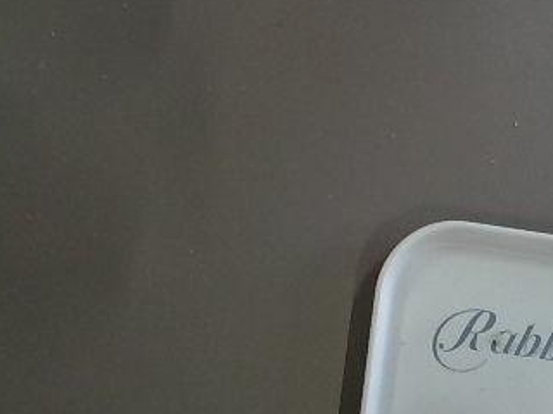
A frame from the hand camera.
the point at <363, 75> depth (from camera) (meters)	0.35
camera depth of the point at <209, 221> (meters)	0.34
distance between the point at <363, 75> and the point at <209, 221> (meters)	0.09
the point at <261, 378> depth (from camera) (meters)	0.33
